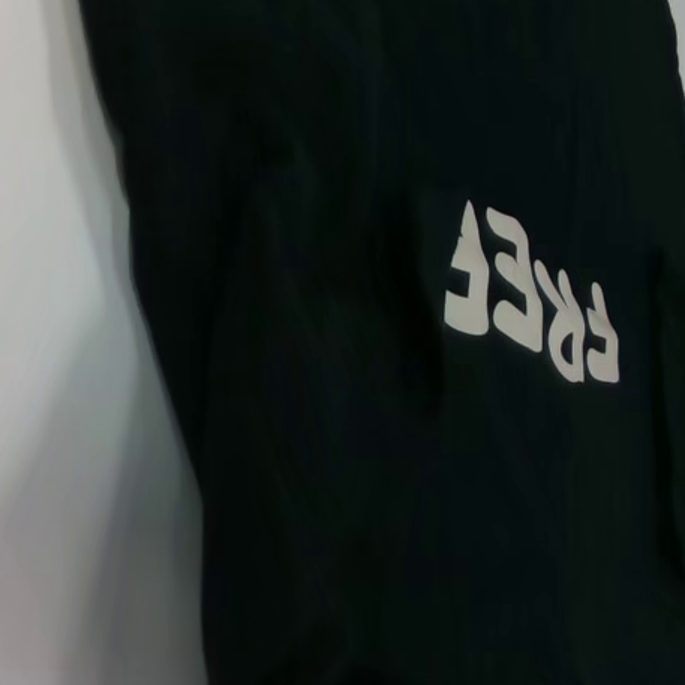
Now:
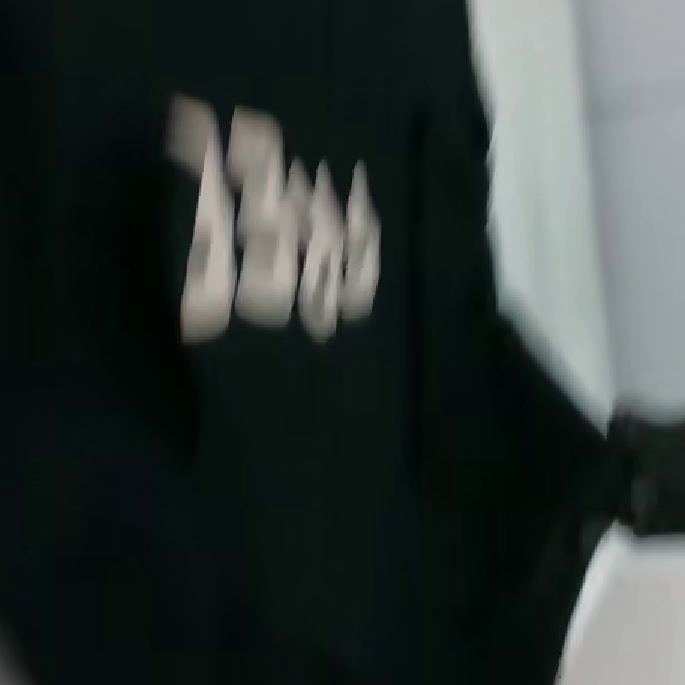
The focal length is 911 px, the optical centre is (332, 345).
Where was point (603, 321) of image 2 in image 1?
out of view
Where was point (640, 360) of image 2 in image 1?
out of view
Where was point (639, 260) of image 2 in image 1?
out of view
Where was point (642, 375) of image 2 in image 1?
out of view
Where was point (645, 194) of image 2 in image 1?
out of view
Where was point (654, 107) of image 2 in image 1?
out of view
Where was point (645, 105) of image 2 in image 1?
out of view
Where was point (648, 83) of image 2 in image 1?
out of view
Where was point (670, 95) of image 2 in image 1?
out of view
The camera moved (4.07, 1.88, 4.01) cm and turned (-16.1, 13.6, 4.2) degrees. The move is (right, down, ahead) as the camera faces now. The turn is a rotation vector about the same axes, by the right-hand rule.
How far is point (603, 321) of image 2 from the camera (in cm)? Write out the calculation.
In image 1: out of view, so can't triangulate
Depth ≈ 84.9 cm
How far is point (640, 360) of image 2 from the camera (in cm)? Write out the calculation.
In image 1: out of view, so can't triangulate
Depth ≈ 83.7 cm
